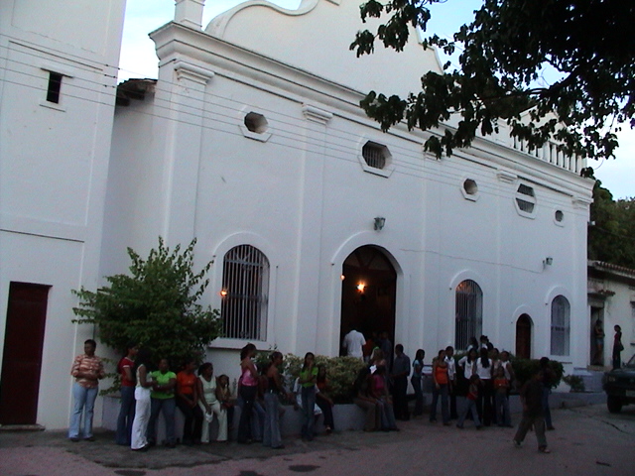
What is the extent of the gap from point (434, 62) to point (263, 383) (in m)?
10.5

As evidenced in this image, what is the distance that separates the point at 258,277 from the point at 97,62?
4.97 m

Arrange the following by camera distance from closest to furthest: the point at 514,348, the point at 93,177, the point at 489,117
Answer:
the point at 489,117 < the point at 93,177 < the point at 514,348

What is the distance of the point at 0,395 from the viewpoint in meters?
11.4

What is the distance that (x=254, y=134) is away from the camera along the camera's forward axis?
14.9 meters

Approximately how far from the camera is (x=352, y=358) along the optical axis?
14.2 metres

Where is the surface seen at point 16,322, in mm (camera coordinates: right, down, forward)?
(-4621, 1302, 11656)

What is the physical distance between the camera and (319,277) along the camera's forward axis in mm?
15859

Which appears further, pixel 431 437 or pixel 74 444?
pixel 431 437

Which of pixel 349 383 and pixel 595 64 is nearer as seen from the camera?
pixel 595 64

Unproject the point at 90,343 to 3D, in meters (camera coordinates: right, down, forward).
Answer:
(-3.38, 1.58, 11.33)

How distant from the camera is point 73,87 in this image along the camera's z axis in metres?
12.5

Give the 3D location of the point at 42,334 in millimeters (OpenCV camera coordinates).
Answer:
(-4313, 1515, 11898)

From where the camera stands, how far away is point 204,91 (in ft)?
46.9

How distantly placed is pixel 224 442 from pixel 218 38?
7408 mm

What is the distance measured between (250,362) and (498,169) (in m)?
11.1

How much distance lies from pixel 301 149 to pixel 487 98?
18.6 feet

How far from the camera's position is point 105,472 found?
9500 mm

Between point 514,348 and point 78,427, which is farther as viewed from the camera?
point 514,348

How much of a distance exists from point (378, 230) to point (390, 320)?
2234 millimetres

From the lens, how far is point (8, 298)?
11.6 m

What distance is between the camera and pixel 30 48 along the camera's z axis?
39.8 feet

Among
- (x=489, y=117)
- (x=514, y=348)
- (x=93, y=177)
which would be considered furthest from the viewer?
(x=514, y=348)
